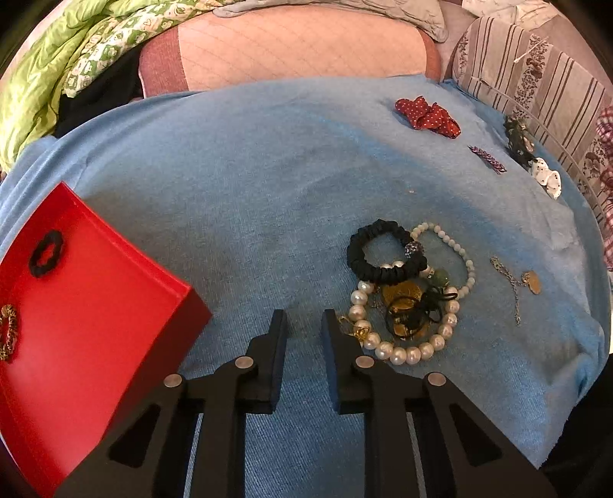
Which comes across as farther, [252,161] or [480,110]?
[480,110]

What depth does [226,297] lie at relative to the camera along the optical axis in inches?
5.18

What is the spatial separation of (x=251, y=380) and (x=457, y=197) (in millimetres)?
231

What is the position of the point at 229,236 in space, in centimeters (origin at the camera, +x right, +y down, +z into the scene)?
(-5.2, -1.3, 15.5)

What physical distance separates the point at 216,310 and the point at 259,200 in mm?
89

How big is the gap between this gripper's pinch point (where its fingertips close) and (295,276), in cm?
2.5

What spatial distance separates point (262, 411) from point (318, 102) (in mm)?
357

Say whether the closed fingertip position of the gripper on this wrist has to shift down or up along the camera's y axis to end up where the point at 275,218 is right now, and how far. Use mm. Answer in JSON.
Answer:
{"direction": "up", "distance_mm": 62}

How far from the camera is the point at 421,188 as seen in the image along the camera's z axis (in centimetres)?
19.4

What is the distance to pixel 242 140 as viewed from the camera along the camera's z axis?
0.222 meters

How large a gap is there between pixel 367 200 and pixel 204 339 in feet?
0.504

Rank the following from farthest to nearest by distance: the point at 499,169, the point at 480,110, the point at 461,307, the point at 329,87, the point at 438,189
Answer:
1. the point at 480,110
2. the point at 329,87
3. the point at 499,169
4. the point at 438,189
5. the point at 461,307

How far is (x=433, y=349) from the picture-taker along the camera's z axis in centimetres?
11.1

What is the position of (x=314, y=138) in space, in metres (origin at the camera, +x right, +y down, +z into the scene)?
(0.010, -0.124, 0.227)

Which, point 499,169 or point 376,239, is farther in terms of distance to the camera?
point 499,169

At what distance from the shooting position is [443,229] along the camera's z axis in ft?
0.555

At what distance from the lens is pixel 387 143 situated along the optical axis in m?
0.233

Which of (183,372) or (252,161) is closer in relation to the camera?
(183,372)

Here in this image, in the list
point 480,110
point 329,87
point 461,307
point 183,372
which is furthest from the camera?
point 480,110

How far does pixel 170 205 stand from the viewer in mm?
169

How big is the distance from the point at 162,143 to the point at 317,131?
18.7cm

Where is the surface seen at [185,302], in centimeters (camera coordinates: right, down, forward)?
(-5.4, 2.1, 9.5)

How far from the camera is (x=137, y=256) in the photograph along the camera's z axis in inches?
4.44

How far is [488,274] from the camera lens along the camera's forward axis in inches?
5.77

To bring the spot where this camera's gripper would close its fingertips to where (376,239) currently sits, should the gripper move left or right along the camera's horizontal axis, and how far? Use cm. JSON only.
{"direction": "right", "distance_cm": 5.1}

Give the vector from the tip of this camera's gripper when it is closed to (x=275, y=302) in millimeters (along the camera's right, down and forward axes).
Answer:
(-17, -8, 1)

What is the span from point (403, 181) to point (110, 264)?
257mm
